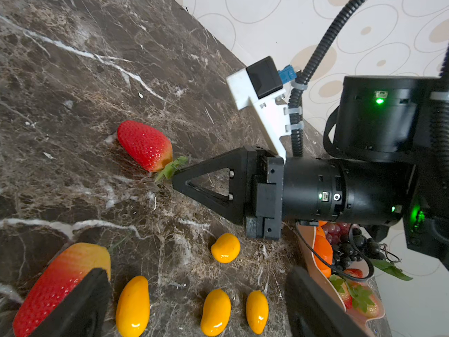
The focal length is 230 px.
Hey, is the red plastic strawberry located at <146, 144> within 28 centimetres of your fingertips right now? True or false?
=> True
